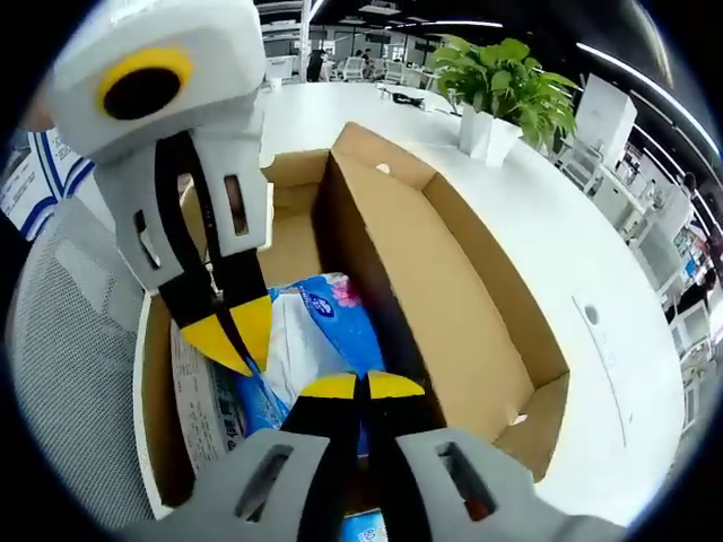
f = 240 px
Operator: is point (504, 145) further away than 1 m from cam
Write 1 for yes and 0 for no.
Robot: 0
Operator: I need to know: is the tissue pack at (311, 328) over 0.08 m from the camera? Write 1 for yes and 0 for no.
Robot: 1
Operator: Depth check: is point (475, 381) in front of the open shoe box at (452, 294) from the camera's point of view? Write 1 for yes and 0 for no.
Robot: 1
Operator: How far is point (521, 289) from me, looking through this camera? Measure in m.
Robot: 0.201 m.
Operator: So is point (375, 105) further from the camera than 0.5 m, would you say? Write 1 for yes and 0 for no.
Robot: 1
